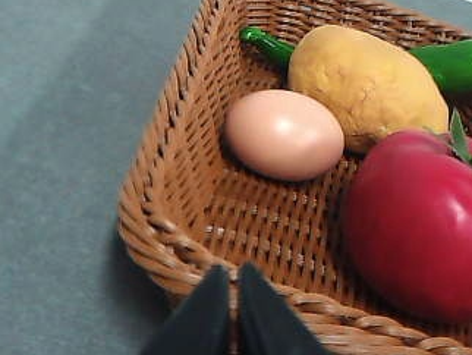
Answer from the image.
> After the wrist spins the camera half a turn around its viewing axis, where would the green pepper at column 465, row 65 be relative to the egg at column 286, row 137: left or right?
left
> After a horizontal flip of the image, would the egg at column 286, row 137 sit on the left side of the green pepper at column 465, row 65?
no
> Which is nearer to bumping into the top border of the picture: the green pepper at column 465, row 65 or the egg at column 286, row 137?
the green pepper
> Starting a slow upward pan at the bottom of the picture, which would a viewer see before the other: the green pepper at column 465, row 65 or the tomato at column 443, row 239?
the tomato
> If objects were handed over in order from the top of the image to the bottom, which of the tomato at column 443, row 239 or the egg at column 286, row 137 would be handed over first?
the egg
> Which half of the frame is the worse place to drop a tool that must not touch the tomato at column 443, row 239, right or left?
right
